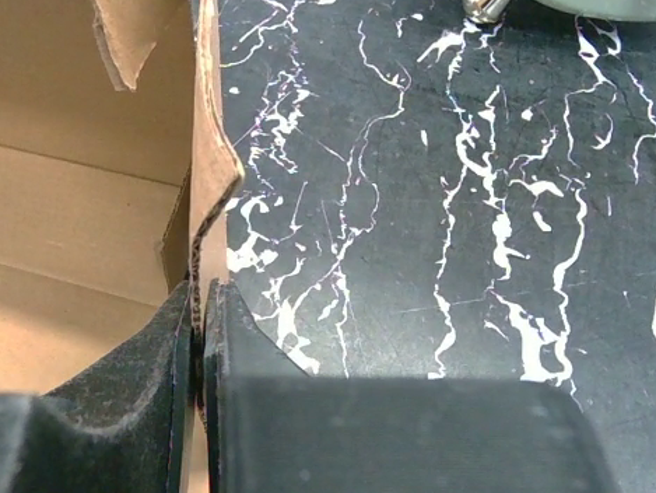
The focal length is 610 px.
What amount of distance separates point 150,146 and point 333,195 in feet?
0.298

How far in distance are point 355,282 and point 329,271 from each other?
0.012 metres

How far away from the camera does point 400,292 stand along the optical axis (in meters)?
0.271

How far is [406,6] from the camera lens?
1.222 ft

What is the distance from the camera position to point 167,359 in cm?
9.4

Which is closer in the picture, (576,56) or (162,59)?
(162,59)

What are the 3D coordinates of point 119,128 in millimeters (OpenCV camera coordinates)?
(-87, -49, 242)

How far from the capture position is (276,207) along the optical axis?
285 millimetres

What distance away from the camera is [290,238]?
27.7 cm

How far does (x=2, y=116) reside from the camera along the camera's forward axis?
0.824 feet

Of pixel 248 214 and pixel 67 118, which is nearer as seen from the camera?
pixel 67 118

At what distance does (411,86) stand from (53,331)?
0.733 feet

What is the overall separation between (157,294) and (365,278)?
91mm

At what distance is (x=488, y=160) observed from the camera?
316 millimetres

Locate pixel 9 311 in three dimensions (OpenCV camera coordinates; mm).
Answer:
(-133, 28, 237)

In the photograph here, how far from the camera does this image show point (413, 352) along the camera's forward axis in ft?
0.844

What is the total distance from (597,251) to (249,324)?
228mm

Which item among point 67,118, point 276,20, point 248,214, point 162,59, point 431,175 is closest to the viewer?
point 162,59

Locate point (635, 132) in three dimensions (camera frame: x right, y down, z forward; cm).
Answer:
(15.7, -5.9, 33.8)

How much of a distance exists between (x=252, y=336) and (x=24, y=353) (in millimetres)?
169

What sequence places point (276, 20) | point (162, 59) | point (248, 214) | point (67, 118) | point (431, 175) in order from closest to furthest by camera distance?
point (162, 59) → point (67, 118) → point (248, 214) → point (431, 175) → point (276, 20)

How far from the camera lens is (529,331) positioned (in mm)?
270

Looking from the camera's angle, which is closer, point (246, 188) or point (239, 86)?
point (246, 188)
